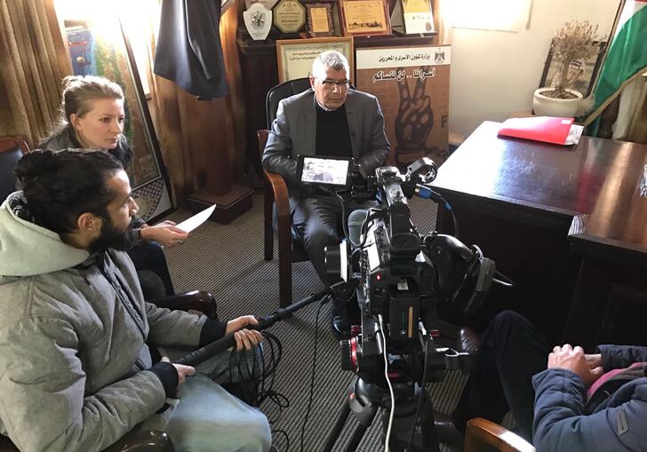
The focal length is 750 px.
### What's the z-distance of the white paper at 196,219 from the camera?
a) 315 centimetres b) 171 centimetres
a)

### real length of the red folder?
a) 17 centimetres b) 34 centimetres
b)

